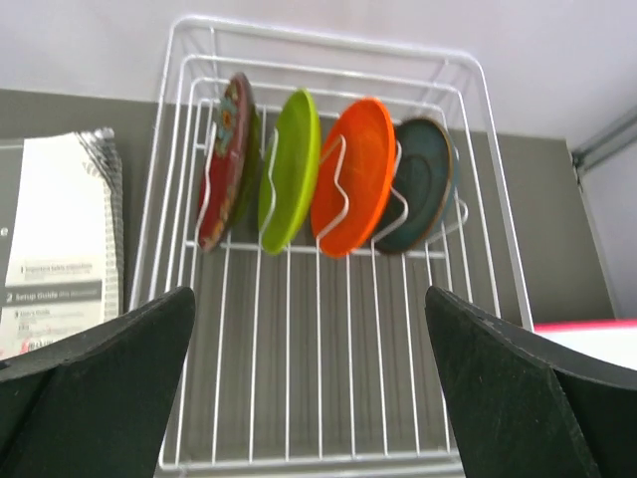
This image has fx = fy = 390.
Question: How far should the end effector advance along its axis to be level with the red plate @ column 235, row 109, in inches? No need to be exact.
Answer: Roughly 8 in.

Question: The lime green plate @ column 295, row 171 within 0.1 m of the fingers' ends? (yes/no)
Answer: no

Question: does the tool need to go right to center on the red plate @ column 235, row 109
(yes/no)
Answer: no

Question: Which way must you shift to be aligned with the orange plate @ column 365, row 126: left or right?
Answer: My answer: right.

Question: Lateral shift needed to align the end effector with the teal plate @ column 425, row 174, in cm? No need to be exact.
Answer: My estimate is 10 cm to the right.

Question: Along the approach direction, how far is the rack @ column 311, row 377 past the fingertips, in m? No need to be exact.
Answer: 0.06 m from the fingertips.

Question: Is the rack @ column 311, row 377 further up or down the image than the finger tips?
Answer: In the image, the rack @ column 311, row 377 appears further down.

